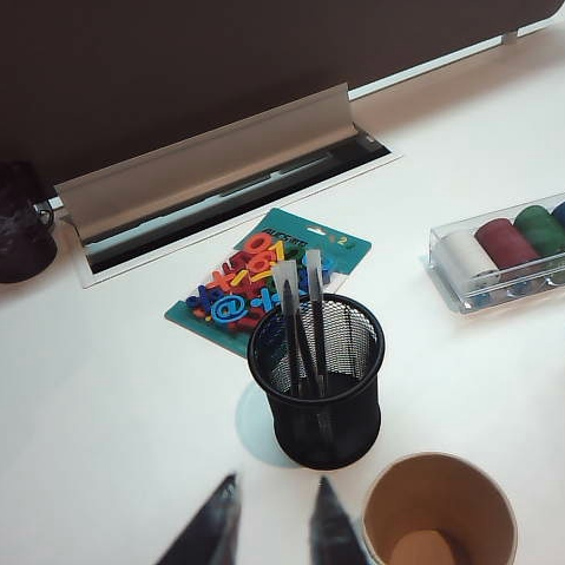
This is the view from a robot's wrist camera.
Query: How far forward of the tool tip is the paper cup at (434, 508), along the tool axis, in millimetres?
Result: Approx. 160 millimetres.
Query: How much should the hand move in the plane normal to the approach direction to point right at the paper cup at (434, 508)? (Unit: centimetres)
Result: 7.3 centimetres to the right; 20.5 centimetres down.
